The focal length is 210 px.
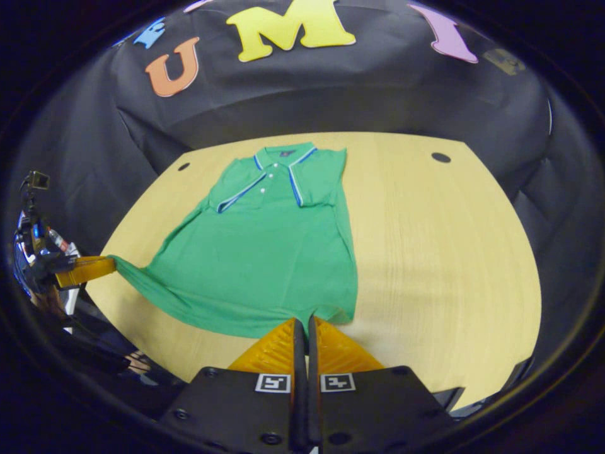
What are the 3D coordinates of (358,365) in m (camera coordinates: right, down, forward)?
(0.027, 0.076, 0.074)

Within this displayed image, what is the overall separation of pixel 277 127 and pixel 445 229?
60.6 centimetres

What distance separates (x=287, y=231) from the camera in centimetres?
33.9

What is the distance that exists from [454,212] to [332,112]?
18.56 inches

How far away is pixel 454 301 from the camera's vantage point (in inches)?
7.74

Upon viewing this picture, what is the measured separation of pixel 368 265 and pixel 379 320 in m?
0.090

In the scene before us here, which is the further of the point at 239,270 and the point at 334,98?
the point at 334,98

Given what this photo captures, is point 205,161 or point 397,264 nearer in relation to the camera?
point 397,264

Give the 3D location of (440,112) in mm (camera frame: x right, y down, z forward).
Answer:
(414, -398, 404)

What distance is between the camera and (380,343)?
0.190 m

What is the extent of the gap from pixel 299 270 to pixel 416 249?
7.10 inches

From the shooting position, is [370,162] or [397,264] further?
[370,162]

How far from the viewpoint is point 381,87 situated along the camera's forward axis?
40.2 cm

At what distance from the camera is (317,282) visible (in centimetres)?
26.5

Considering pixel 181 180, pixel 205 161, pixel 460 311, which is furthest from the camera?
pixel 205 161

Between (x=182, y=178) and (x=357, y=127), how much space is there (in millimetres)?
599

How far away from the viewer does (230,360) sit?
0.650ft

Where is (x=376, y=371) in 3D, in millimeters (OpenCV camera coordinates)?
(32, 70, 61)

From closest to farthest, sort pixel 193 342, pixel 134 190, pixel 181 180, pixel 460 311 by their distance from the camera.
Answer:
pixel 460 311 → pixel 193 342 → pixel 181 180 → pixel 134 190

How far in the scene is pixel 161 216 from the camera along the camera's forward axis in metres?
0.452

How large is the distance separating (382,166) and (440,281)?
31.1 centimetres

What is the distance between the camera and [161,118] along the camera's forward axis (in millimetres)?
576

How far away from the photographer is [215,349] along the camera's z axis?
0.692 feet
